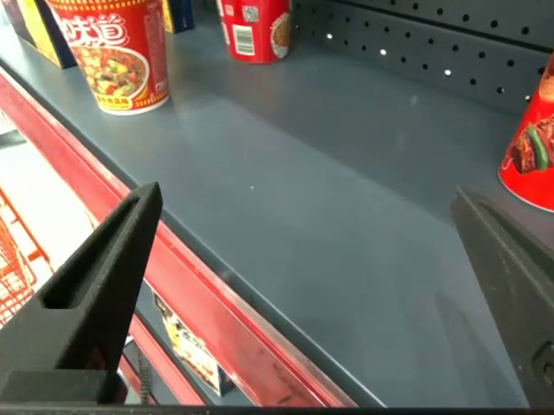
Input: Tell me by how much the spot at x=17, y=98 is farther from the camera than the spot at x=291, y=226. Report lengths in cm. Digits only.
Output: 17.2
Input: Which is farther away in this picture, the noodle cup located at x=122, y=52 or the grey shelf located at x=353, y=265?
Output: noodle cup
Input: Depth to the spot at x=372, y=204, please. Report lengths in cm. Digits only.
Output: 25.3
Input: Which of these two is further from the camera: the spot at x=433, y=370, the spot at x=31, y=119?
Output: spot at x=31, y=119
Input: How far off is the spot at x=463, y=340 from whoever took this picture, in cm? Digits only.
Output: 18.3
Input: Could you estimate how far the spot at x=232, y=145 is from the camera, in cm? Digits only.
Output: 30.6
